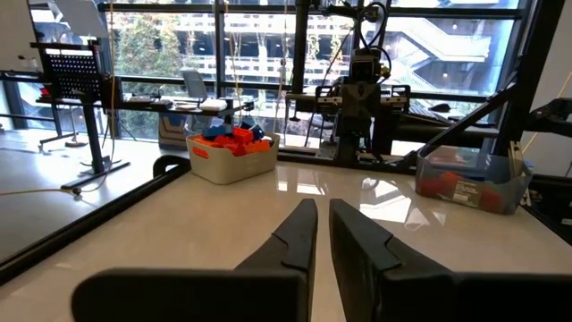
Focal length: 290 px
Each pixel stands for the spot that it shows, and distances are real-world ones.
Query: Give me the direct distance from point [23, 123] to point [32, 122].
Result: 0.13 m.
Query: Give me the direct distance from point [488, 74] to point [303, 175].
Result: 3.03 m.
Query: Give me the direct distance from point [102, 156] to point [218, 95].
Result: 1.35 m.
Query: I'm trying to figure out if point [23, 123] or point [488, 74] is closer to the camera. Which?
Result: Point [488, 74].
Query: Report the depth value at point [102, 156].
Result: 2.79 m.
Query: Which is the closer of the two, point [303, 175] or point [32, 122]?
Result: Point [303, 175].
Query: Would you say point [422, 112] is behind point [218, 95], depth-wise, from the camera's view? Write 1 for yes and 0 for no.
Result: 0
